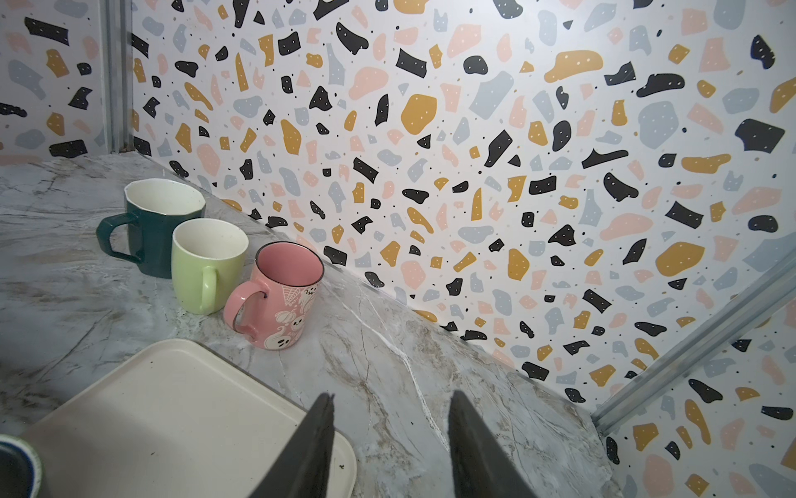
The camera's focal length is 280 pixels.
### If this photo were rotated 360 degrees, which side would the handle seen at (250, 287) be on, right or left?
left

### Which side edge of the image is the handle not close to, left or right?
right

